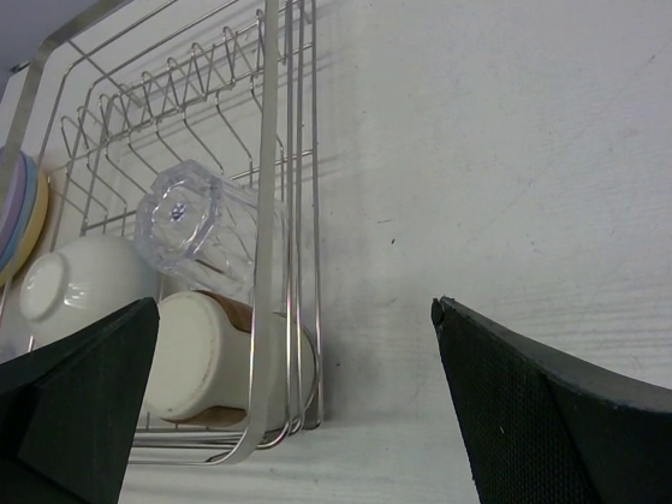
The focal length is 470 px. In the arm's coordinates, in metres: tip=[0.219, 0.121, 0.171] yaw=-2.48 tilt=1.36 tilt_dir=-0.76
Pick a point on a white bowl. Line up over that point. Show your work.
White bowl: at (93, 274)
Going straight down, the gripper lands at: (445, 374)
Gap right in the image ≈ -0.233 m
Gap up in the image ≈ 0.081 m
Image right, in the arm's axes = (cos(yaw), sin(yaw)) = (cos(-2.48), sin(-2.48)) = (-0.789, -0.614)
Image up, in the arm's axes = (-sin(yaw), cos(yaw)) = (0.614, -0.789)
Move = gap right · image right + gap up · image up = -0.233 · (-0.789, -0.614) + 0.081 · (0.614, -0.789) = (0.234, 0.079) m
Goal = tip + move = (0.219, 0.121) + (0.234, 0.079) = (0.453, 0.200) m
Length of the move = √(0.234² + 0.079²) = 0.247 m
Lined up already (within 0.02 m)? 0.247 ≥ 0.02, so no
